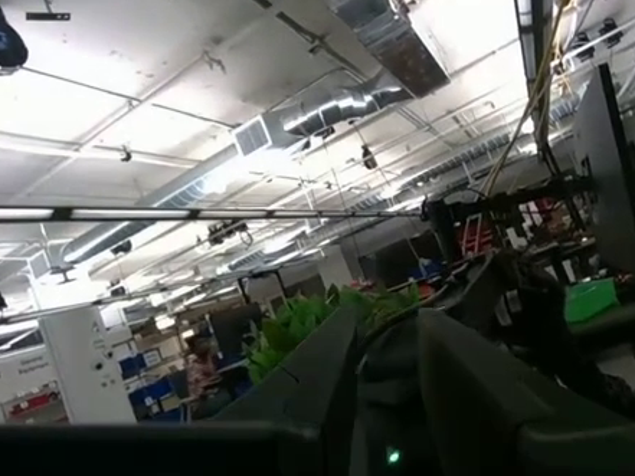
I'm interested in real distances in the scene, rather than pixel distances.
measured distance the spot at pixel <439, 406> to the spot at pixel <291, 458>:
2.1 inches.
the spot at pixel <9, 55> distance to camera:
58.9 inches.
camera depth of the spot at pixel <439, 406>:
3.2 inches.
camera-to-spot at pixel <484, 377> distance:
2.7 inches.
